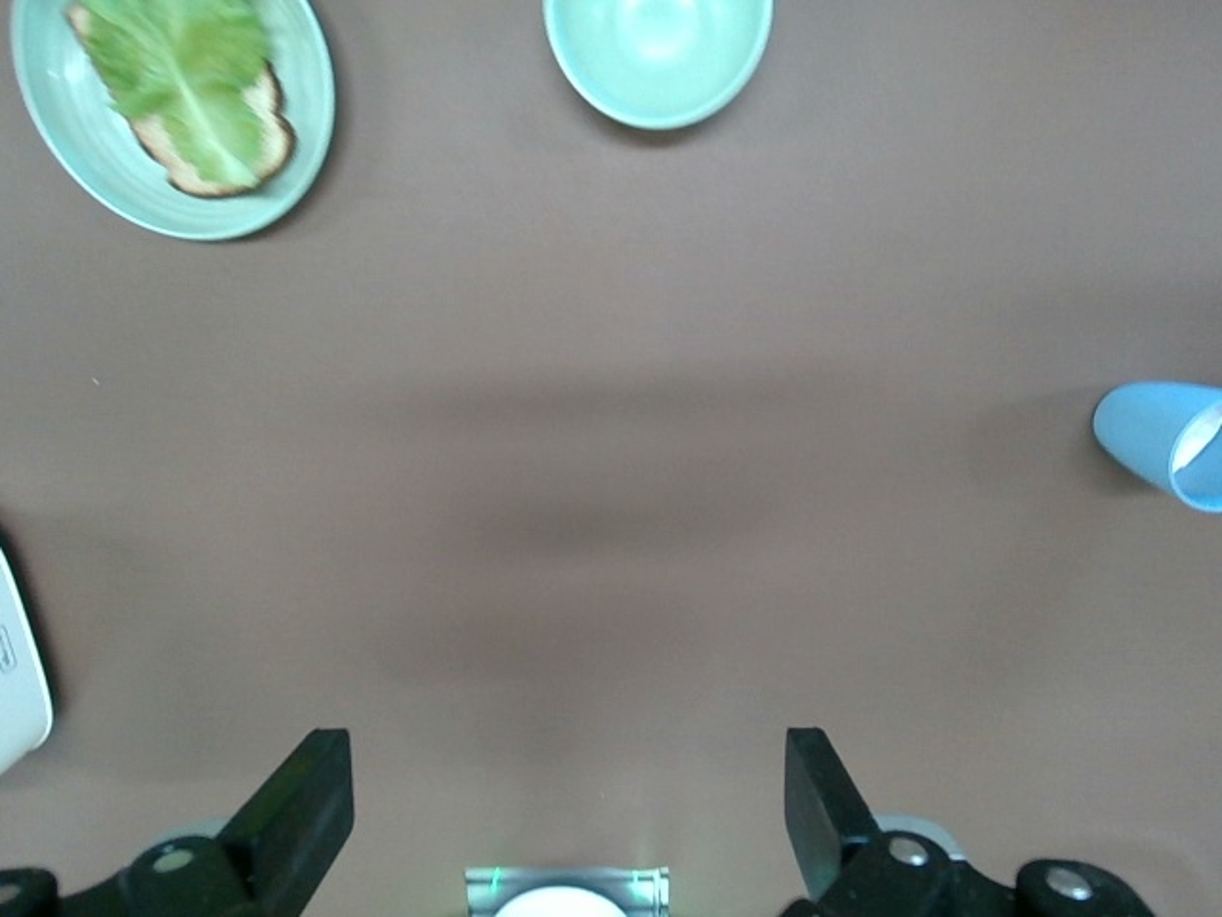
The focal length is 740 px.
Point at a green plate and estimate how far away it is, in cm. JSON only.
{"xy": [659, 65], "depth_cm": 48.9}
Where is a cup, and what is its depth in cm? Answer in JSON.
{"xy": [1159, 428], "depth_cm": 49.4}
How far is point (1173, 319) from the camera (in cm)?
54.8
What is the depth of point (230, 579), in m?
0.613
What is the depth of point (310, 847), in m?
0.130
